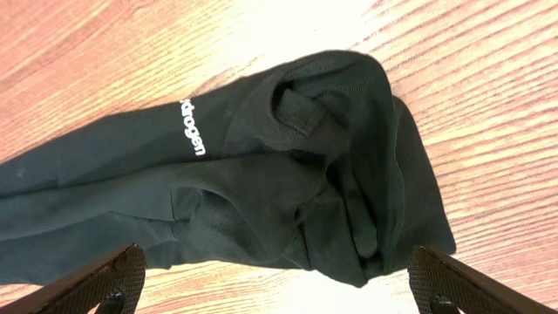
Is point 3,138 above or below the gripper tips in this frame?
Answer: Above.
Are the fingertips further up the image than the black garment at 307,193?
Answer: No.
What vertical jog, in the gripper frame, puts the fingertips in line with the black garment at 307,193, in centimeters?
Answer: 5.3 centimeters down.
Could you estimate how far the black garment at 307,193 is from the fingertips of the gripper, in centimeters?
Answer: Around 14.0 centimeters.
